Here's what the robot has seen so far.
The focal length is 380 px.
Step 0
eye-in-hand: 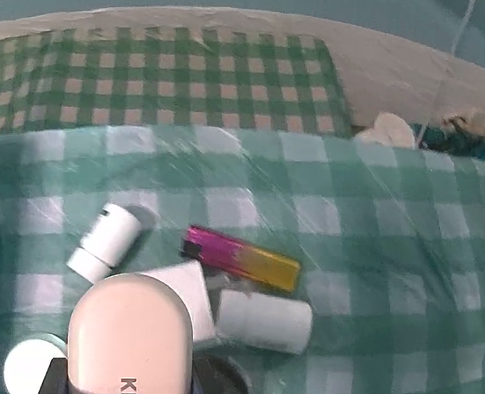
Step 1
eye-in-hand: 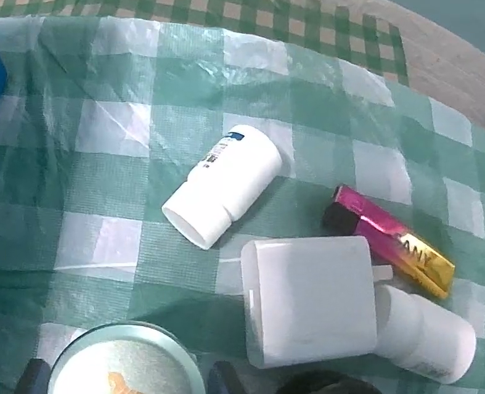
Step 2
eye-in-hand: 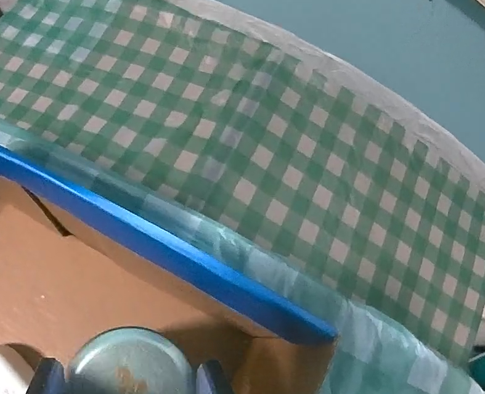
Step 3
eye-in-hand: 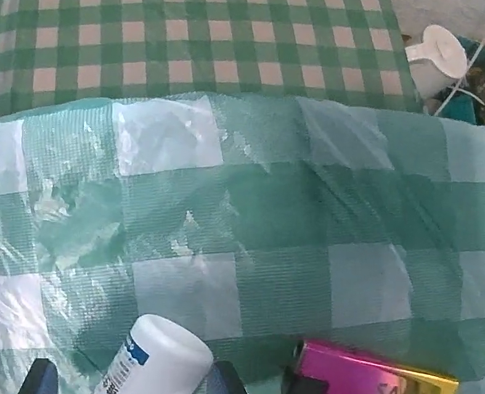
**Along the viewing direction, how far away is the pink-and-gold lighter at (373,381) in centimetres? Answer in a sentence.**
Along the camera's viewing axis, the pink-and-gold lighter at (373,381) is 12.2 cm out.

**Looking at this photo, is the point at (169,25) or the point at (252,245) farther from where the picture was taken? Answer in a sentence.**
Between the point at (169,25) and the point at (252,245), the greater distance from the camera belongs to the point at (169,25).

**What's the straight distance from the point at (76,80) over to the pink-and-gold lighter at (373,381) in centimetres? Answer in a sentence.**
The point at (76,80) and the pink-and-gold lighter at (373,381) sit about 48.5 cm from each other.

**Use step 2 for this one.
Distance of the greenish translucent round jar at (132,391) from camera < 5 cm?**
no

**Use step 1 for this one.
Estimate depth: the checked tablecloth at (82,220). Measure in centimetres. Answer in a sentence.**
Looking through the camera, the checked tablecloth at (82,220) is about 15.6 cm away.

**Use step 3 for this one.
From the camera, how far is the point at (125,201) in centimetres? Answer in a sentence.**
The distance between the lens and the point at (125,201) is 12.6 cm.

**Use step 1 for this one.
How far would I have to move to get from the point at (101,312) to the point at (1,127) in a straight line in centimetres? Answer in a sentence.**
The actual distance between the point at (101,312) and the point at (1,127) is close to 10.7 cm.

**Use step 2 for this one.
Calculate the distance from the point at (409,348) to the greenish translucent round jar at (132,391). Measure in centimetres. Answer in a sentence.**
In the real scene, the point at (409,348) and the greenish translucent round jar at (132,391) are separated by 20.8 cm, point to point.

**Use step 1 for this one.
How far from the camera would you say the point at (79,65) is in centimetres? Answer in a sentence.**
The point at (79,65) lies at roughly 18.0 cm from the camera.

